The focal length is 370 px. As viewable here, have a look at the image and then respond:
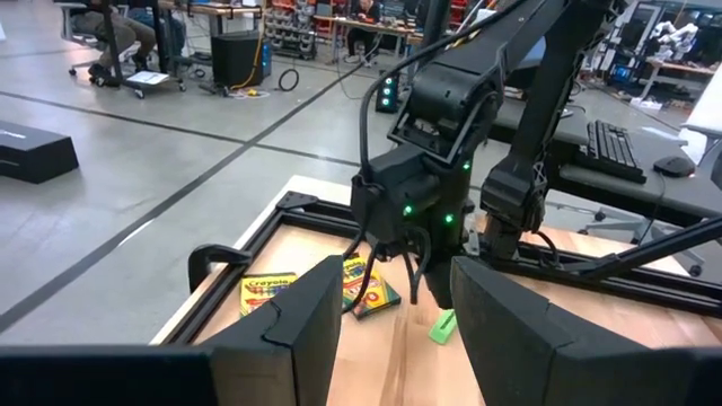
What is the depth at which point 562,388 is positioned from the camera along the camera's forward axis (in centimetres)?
5.6

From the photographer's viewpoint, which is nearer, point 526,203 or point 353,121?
point 526,203

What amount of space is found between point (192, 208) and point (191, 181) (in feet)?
1.12

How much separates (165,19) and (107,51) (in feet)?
2.11

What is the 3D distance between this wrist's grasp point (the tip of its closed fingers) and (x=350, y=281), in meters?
0.41

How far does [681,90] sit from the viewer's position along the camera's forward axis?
14.595 feet

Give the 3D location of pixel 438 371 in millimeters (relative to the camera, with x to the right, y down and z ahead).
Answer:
(83, 186, 410)

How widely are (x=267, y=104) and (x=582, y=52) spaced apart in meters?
3.81

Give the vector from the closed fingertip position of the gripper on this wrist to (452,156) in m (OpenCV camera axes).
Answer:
(0.065, -0.061, 0.199)

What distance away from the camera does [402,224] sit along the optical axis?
316mm

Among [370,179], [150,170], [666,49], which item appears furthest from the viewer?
[666,49]

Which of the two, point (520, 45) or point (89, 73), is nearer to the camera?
point (520, 45)

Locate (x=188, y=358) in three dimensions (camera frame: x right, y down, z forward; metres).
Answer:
(-0.017, 0.015, 0.035)

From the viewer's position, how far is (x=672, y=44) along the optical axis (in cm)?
436.9

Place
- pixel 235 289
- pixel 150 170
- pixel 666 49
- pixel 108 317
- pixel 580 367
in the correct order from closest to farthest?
pixel 580 367
pixel 235 289
pixel 108 317
pixel 150 170
pixel 666 49

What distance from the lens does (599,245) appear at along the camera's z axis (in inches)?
26.94

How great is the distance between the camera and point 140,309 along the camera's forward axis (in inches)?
57.64

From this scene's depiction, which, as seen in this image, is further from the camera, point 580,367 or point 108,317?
point 108,317

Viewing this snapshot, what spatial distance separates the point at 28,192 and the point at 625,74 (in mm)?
6065

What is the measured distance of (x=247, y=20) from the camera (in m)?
4.67

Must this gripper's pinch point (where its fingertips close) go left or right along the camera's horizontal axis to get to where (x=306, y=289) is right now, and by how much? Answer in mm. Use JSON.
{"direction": "left", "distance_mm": 23}

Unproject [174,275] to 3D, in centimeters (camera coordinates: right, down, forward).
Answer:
(-86.1, 31.4, 164.6)

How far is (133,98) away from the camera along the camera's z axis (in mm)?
3505

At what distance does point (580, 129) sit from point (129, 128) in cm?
322.9

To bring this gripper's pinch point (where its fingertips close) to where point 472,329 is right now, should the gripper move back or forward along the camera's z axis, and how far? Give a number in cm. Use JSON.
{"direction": "back", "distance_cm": 2.0}

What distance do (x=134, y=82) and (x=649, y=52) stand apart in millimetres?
5928

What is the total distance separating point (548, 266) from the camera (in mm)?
570
